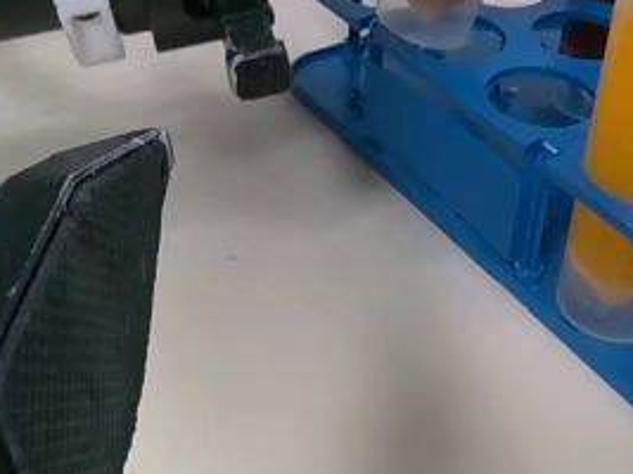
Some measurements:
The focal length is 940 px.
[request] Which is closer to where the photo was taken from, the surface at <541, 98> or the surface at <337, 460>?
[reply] the surface at <337, 460>
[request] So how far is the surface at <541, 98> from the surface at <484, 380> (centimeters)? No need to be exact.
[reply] 7cm
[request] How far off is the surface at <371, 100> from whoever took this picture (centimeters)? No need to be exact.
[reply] 26cm
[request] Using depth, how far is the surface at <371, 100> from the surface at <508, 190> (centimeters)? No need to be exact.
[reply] 6cm
